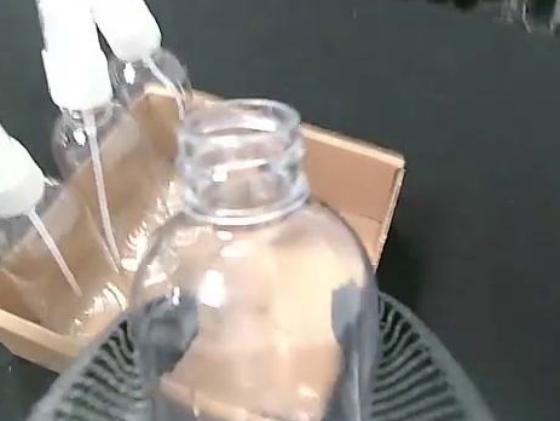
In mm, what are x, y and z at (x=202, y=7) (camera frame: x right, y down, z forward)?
(-55, -145, 394)

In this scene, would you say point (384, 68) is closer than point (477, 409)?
No

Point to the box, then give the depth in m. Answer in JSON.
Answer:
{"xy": [364, 176], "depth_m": 0.291}

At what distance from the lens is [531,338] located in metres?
0.267

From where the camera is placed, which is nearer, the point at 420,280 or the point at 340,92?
the point at 420,280

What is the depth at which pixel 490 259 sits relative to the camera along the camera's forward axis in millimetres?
289

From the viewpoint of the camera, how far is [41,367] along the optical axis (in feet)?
0.857

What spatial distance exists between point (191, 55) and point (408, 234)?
18.8cm

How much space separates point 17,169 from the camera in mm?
185

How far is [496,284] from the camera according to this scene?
0.281 m

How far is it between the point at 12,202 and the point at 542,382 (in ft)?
0.783

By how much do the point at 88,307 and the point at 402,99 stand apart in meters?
0.221

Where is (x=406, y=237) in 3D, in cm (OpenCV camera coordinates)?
(6.9, 1.5, 29.6)

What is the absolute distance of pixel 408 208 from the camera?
30.6cm

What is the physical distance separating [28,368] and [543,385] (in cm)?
24.0

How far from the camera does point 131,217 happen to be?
29.0 centimetres

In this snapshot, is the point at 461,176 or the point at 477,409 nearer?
the point at 477,409

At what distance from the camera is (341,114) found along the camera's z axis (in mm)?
342
